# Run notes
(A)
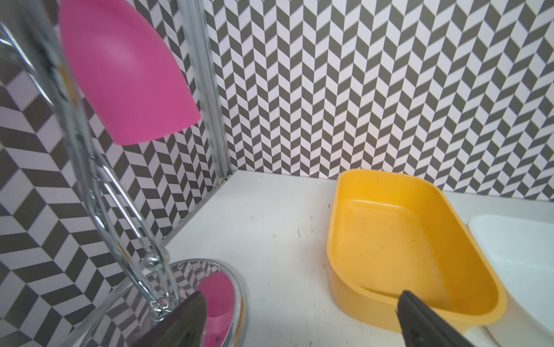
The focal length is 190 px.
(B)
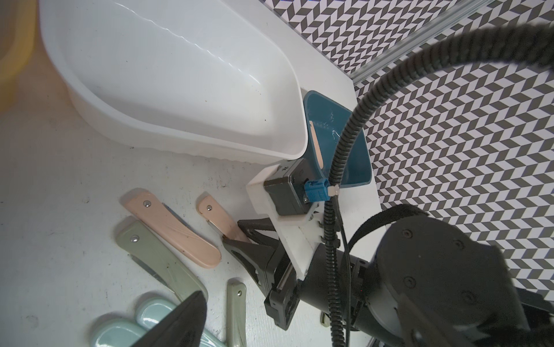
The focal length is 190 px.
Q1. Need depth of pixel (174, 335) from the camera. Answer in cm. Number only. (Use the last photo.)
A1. 6.9

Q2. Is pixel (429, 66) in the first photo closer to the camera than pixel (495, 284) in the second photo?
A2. No

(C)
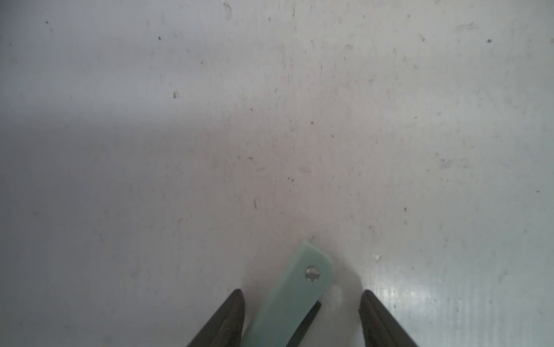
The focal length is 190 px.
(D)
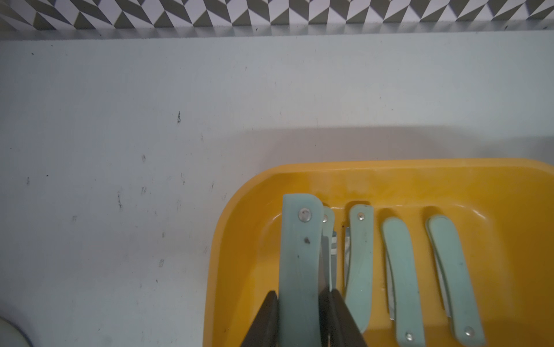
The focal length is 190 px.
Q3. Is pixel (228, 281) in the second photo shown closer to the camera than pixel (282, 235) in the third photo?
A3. No

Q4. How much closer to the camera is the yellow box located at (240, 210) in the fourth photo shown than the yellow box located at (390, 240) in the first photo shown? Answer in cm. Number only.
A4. 17.0

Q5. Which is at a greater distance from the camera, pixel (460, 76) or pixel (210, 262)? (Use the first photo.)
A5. pixel (460, 76)

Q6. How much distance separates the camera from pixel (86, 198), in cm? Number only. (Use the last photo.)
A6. 19.4

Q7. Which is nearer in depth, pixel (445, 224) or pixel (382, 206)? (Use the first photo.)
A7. pixel (445, 224)

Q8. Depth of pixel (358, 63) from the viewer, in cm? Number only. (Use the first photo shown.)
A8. 38.5

